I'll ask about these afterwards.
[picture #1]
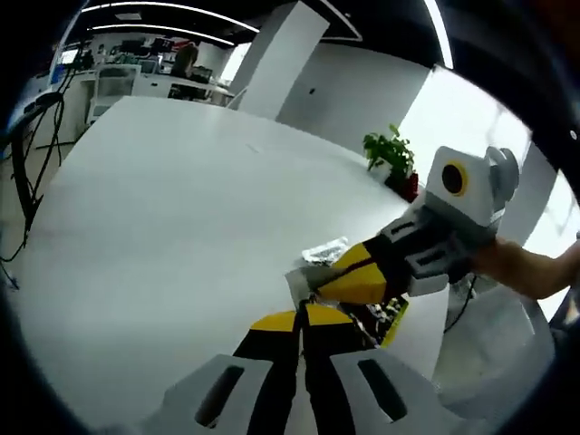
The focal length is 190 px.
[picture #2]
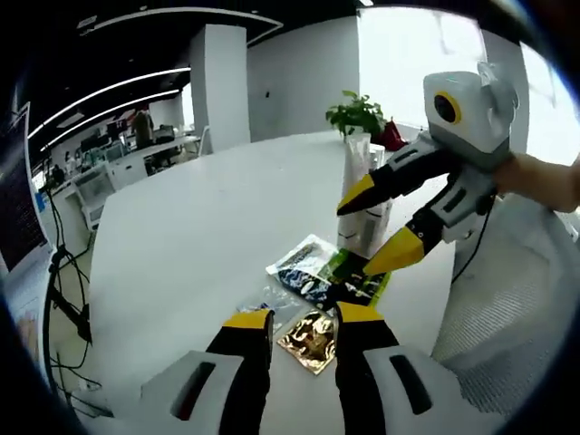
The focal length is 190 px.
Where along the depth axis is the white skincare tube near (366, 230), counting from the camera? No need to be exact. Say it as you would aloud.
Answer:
two hundred seventy-eight millimetres
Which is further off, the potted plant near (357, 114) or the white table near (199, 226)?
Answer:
the potted plant
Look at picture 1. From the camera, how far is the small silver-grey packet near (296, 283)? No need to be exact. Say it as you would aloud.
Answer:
one hundred twenty-six millimetres
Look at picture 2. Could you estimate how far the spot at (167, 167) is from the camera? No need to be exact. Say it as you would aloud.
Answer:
two thousand six hundred forty-nine millimetres
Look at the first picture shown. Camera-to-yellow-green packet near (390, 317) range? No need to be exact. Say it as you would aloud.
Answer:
two hundred seven millimetres
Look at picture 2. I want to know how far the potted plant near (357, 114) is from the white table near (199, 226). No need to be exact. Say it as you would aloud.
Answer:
nine hundred ninety-one millimetres
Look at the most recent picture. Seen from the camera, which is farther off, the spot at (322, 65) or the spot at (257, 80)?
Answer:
the spot at (257, 80)
